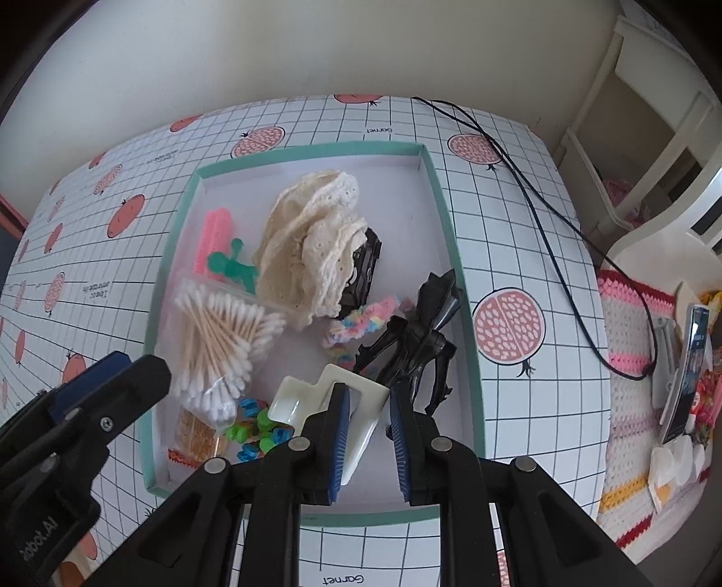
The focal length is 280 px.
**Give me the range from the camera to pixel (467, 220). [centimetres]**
22.9 centimetres

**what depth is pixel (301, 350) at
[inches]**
7.4 inches

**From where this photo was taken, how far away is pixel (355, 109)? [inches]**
11.3 inches

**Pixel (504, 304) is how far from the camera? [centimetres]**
20.3 centimetres

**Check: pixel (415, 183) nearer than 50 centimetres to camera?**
Yes

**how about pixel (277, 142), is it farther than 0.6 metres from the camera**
No

